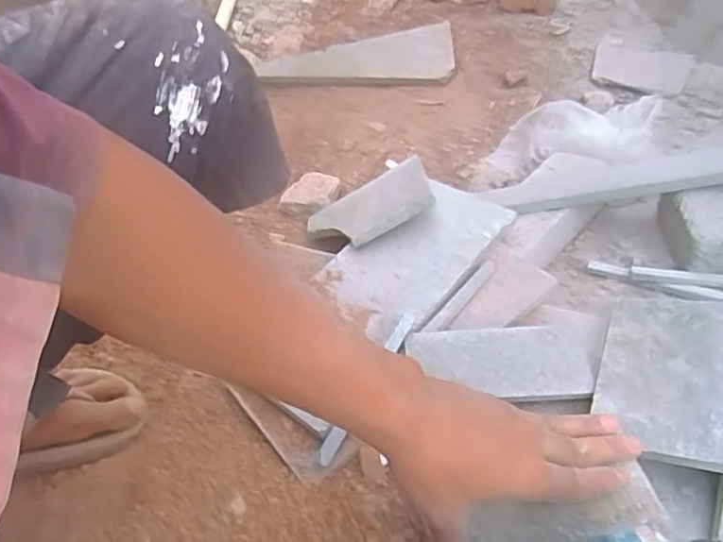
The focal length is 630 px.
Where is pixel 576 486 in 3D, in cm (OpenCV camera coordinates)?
(13.8, 13.9, 41.4)

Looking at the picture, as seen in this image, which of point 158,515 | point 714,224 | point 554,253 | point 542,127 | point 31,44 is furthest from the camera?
point 542,127

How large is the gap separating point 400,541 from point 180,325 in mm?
286

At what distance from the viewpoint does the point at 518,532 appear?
0.430 m

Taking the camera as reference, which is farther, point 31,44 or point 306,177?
point 306,177

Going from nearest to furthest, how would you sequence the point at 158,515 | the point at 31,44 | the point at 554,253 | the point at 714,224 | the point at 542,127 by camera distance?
the point at 31,44, the point at 158,515, the point at 714,224, the point at 554,253, the point at 542,127

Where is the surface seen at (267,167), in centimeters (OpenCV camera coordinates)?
(-6.2, -6.8, 40.8)

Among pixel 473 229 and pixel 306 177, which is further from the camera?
pixel 306 177

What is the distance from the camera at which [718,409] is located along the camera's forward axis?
1.573ft

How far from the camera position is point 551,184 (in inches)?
27.51

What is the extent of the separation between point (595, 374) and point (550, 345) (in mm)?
43

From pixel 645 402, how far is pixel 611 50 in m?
0.602

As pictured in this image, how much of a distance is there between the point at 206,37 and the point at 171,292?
14.5 centimetres

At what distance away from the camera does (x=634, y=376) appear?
1.707ft

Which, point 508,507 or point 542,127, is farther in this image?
point 542,127

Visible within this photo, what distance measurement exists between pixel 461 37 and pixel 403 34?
0.298ft

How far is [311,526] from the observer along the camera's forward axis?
0.494 metres

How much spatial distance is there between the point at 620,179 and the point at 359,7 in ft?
1.820

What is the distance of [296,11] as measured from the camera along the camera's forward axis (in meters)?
1.013

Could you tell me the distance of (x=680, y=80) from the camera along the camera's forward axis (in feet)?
2.851

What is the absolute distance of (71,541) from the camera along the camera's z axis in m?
0.474

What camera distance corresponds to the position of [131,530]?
0.486 meters

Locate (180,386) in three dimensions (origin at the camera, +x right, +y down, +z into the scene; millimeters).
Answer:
(-183, 117, 621)
